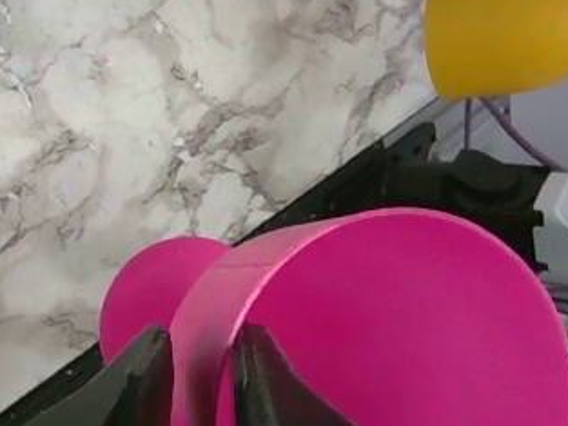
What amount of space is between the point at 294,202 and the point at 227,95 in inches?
4.39

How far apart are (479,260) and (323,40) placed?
15.63 inches

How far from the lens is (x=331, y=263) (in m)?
0.196

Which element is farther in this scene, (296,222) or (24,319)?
(296,222)

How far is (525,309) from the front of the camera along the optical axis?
17.8 cm

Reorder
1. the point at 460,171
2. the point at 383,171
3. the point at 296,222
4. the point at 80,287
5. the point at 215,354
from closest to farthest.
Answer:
1. the point at 215,354
2. the point at 80,287
3. the point at 296,222
4. the point at 460,171
5. the point at 383,171

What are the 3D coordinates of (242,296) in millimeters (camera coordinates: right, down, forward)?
(-9, 17, 143)

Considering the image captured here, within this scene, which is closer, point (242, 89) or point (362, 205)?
point (242, 89)

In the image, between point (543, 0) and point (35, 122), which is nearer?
point (35, 122)

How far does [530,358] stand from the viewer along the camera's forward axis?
18.1 centimetres

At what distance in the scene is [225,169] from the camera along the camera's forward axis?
1.539ft

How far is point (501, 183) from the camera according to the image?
554 mm

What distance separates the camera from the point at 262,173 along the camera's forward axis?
1.648ft

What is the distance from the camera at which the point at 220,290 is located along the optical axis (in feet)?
0.512

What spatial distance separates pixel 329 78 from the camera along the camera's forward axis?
56.1cm

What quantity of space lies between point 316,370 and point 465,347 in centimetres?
4.5

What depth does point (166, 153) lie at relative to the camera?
0.422 metres

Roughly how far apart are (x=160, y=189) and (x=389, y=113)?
0.292 metres

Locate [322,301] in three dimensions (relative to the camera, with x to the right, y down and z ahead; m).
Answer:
(0.011, 0.026, 0.205)

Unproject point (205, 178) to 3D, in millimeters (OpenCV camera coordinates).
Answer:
(-50, -22, 454)

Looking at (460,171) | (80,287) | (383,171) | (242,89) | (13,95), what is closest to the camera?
(13,95)

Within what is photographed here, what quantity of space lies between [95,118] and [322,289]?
217 mm

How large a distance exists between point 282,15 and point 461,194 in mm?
201
